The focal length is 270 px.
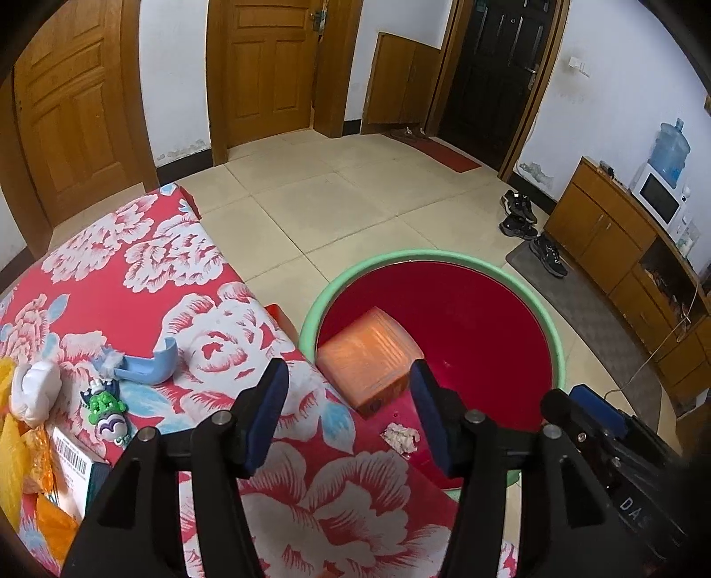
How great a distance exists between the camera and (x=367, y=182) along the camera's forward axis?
1415 millimetres

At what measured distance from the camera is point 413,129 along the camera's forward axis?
2.092 m

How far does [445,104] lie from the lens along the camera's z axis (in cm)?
199.9

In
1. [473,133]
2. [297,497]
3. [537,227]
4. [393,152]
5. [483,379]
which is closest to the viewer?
[297,497]

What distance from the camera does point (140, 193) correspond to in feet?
3.780

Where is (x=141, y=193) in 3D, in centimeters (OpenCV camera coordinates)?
(-121.7, -58.1, 115.0)

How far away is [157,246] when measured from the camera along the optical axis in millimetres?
207

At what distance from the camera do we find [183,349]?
15.3 centimetres

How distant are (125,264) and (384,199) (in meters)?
1.269

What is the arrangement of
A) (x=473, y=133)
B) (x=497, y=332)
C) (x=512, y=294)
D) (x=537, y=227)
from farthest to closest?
(x=473, y=133) → (x=537, y=227) → (x=497, y=332) → (x=512, y=294)

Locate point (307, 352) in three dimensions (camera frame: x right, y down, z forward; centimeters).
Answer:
(-3.3, 4.3, 19.6)

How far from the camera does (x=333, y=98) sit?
1.589 m

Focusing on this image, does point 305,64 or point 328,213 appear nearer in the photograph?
point 328,213

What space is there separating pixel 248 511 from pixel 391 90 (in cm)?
238.5

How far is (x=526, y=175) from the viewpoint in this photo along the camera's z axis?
5.456 ft

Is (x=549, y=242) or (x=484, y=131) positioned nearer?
(x=549, y=242)

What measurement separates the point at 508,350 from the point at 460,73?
2.602 meters

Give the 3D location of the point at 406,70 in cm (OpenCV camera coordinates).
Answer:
(43.1, -177.4, 160.2)

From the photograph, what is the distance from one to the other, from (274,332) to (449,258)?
0.198 metres

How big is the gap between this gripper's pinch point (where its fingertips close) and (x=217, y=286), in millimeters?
124

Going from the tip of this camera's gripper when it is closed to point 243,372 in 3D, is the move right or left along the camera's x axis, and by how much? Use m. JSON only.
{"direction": "left", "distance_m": 0.065}

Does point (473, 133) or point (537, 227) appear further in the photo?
point (473, 133)

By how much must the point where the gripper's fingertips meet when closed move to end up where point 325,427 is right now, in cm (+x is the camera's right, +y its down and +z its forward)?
(-1.4, 3.9, 0.7)

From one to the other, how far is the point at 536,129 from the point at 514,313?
6.767 ft

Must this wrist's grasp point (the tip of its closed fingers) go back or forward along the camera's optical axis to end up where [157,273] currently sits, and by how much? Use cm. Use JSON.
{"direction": "forward", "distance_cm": 5.8}

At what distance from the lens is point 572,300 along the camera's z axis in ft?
3.434

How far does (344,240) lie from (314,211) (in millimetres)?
230
